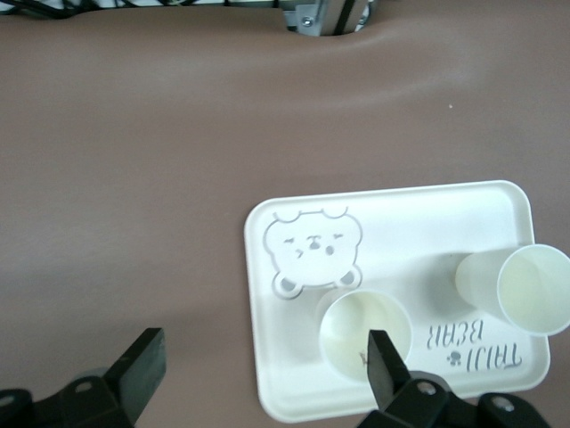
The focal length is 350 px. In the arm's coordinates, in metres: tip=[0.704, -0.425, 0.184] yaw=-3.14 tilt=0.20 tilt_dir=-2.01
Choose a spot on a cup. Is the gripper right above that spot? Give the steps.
Cup: at (349, 314)
Going straight down, the gripper lands at: (262, 297)
Error right in the image ~ 0.090 m
Error up in the image ~ -0.019 m
Image right, in the arm's axes = (cos(yaw), sin(yaw)) = (cos(-3.14), sin(-3.14)) = (-1.000, -0.002)
Image up, in the arm's axes = (-sin(yaw), cos(yaw)) = (0.002, -1.000)
Move = error right * image right + error up * image up = 0.090 * (-1.000, -0.002) + (-0.019) * (0.002, -1.000) = (-0.090, 0.019) m
New position = tip + move = (0.704, -0.425) + (-0.090, 0.019) = (0.614, -0.406) m
Distance to move = sqrt((-0.090)**2 + 0.019**2) = 0.092 m
Lined up (within 0.02 m)? 0.092 >= 0.02, so no
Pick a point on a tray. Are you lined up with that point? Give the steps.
Tray: at (398, 242)
Going straight down, the gripper lands at: (262, 297)
Error right in the image ~ 0.145 m
Error up in the image ~ 0.053 m
Image right, in the arm's axes = (cos(yaw), sin(yaw)) = (cos(-3.14), sin(-3.14)) = (-1.000, -0.002)
Image up, in the arm's axes = (-sin(yaw), cos(yaw)) = (0.002, -1.000)
Move = error right * image right + error up * image up = 0.145 * (-1.000, -0.002) + 0.053 * (0.002, -1.000) = (-0.145, -0.053) m
New position = tip + move = (0.704, -0.425) + (-0.145, -0.053) = (0.559, -0.478) m
Distance to move = sqrt((-0.145)**2 + (-0.053)**2) = 0.154 m
Lined up (within 0.02 m)? 0.154 >= 0.02, so no
